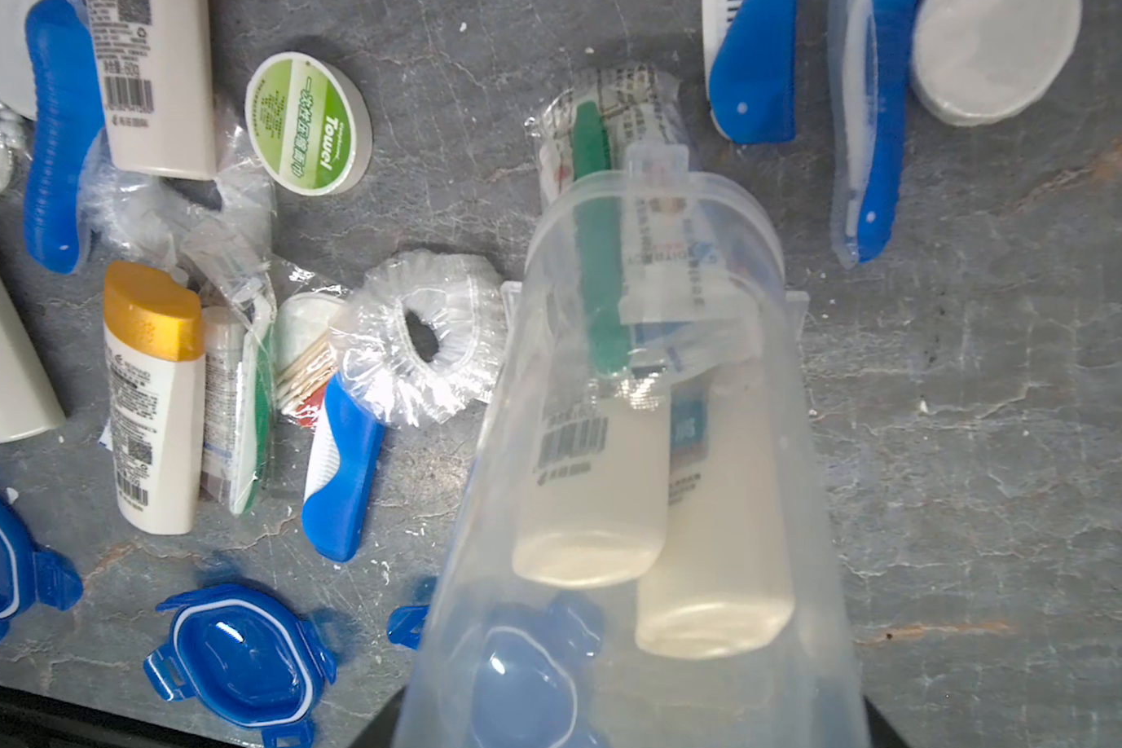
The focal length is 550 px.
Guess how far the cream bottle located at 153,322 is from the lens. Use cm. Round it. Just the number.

20

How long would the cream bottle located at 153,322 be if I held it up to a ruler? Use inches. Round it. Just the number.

5

